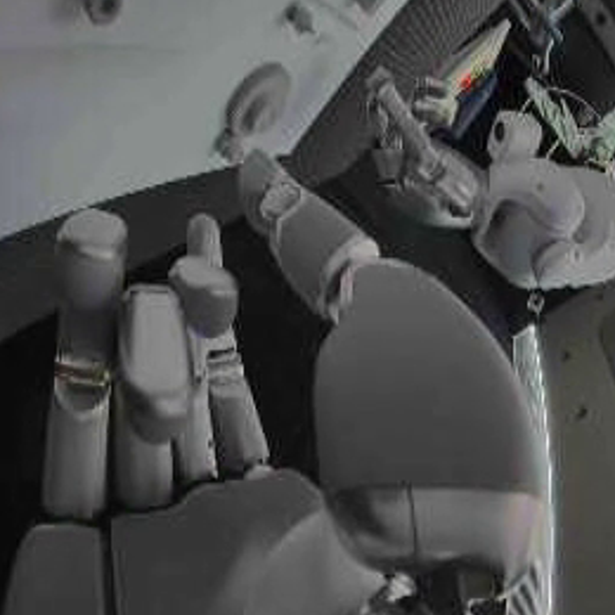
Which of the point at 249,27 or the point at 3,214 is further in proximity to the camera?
the point at 249,27

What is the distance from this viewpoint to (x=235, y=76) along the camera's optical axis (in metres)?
0.20

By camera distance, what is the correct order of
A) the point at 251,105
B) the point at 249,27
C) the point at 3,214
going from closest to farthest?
the point at 3,214
the point at 249,27
the point at 251,105

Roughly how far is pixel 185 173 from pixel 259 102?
83 millimetres

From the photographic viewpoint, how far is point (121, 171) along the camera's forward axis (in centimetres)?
18.7

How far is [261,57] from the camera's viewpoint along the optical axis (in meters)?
0.20

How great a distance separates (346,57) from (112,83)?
0.25 meters

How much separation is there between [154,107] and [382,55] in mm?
309

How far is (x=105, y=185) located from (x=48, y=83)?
0.312 feet

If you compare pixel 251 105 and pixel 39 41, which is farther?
pixel 251 105

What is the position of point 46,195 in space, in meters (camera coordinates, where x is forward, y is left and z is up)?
(0.144, 0.155, 0.053)

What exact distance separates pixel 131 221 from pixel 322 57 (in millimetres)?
212

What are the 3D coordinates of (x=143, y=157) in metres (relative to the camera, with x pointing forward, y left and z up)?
(0.194, 0.114, 0.085)

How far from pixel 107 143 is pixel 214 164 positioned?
128mm

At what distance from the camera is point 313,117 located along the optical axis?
0.36 metres

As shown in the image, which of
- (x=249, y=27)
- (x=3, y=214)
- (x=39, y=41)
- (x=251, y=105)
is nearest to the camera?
(x=39, y=41)

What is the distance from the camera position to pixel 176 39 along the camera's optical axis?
13.0cm

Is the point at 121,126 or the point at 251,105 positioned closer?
the point at 121,126

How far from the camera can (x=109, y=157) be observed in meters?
0.17

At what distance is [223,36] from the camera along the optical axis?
0.508 ft

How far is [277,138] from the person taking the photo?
0.34 meters

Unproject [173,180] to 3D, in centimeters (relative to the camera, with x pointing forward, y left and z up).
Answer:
(26.1, 11.9, 9.1)

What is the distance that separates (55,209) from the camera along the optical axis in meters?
0.16
